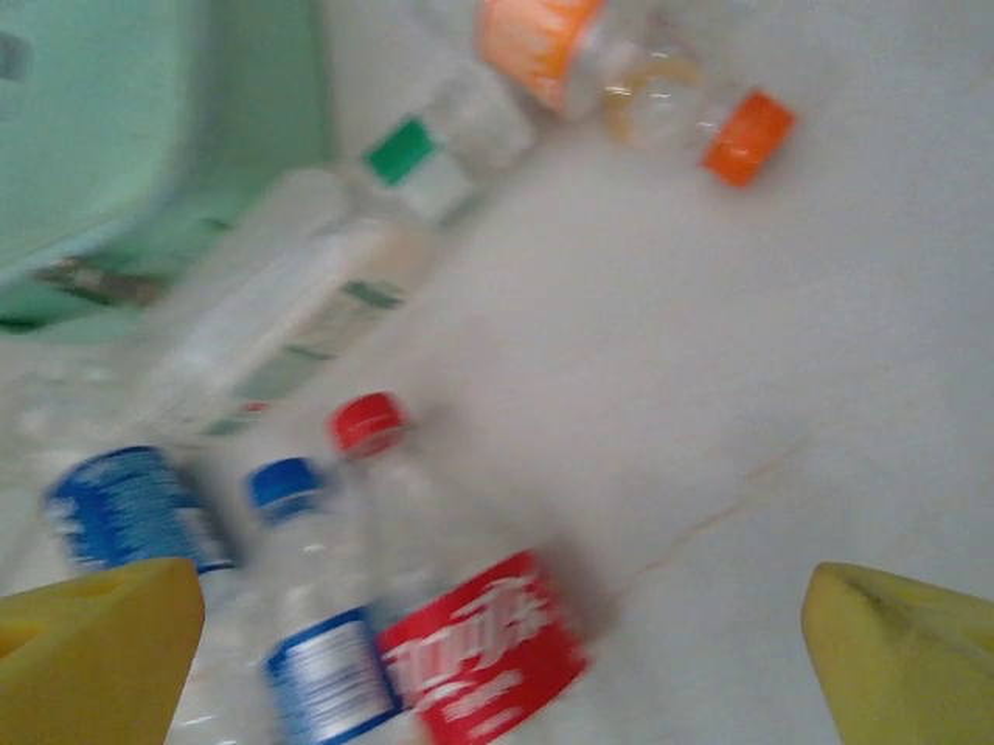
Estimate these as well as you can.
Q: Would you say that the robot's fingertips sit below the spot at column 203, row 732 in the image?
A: no
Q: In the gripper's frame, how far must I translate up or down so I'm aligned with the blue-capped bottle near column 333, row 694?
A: down 5.0 inches
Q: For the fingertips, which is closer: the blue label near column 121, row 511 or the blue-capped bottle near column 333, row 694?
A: blue-capped bottle
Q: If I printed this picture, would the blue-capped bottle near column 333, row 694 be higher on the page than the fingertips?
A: no
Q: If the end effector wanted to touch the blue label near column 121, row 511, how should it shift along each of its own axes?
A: left 6.7 inches, down 4.2 inches, forward 5.7 inches
